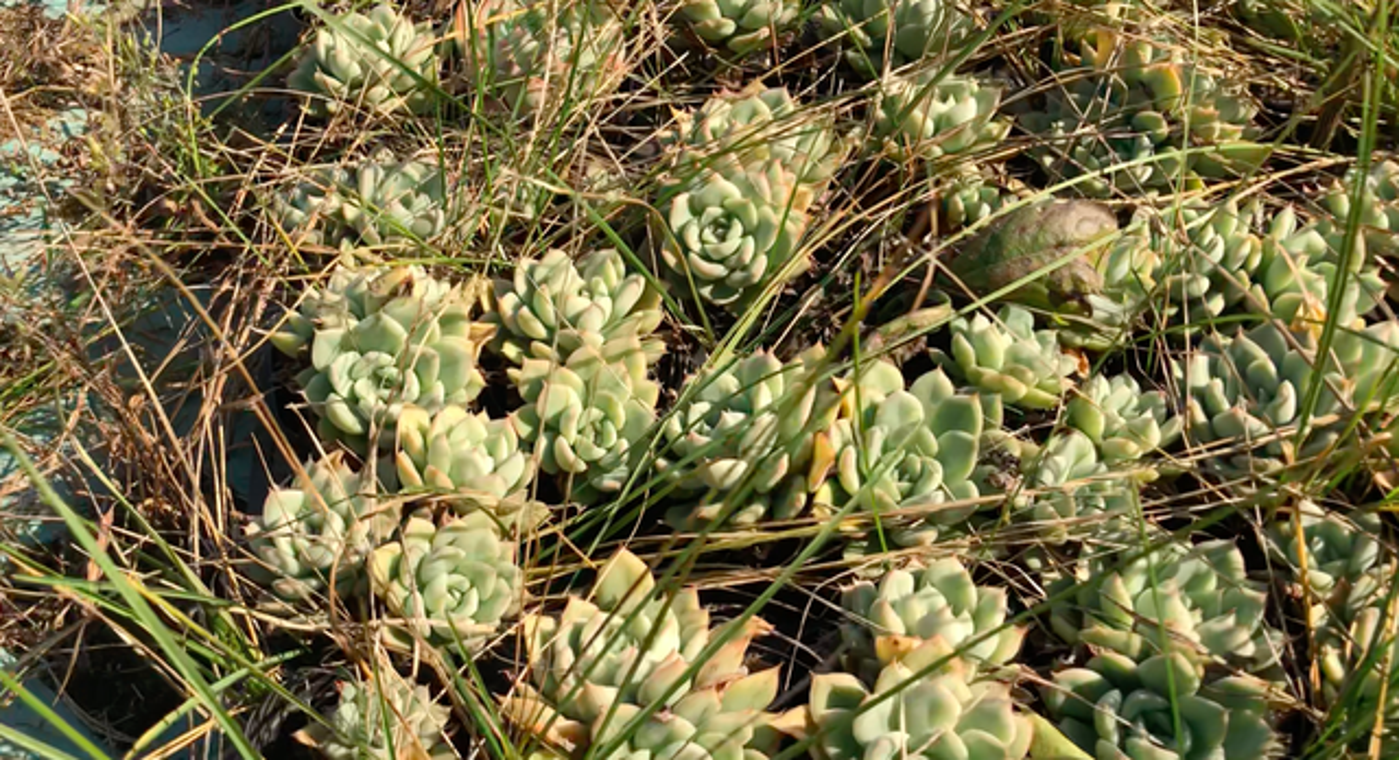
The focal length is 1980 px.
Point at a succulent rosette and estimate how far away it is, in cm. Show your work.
Location: (383, 350)
Edges: (298, 376), (492, 328)
Size in the image = √((492 − 298)² + (376 − 328)²) = 200 px
Real size ≈ 9.7 cm
Distance = focal length × real size ÷ size in the image = 1980 × 9.7 ÷ 200 = 96.0 cm
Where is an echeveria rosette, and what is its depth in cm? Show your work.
Location: (624, 647)
Edges: (508, 699), (761, 621)
Size in the image = √((761 − 508)² + (699 − 621)²) = 265 px
Real size ≈ 11.4 cm
Distance = focal length × real size ÷ size in the image = 1980 × 11.4 ÷ 265 = 85.2 cm
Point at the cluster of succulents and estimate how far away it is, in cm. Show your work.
Location: (742, 195)
Edges: (698, 298), (785, 90)
Size in the image = √((785 − 698)² + (298 − 90)²) = 225 px
Real size ≈ 11.4 cm
Distance = focal length × real size ÷ size in the image = 1980 × 11.4 ÷ 225 = 100.3 cm
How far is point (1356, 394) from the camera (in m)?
0.922
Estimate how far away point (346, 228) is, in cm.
103.9
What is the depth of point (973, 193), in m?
1.018
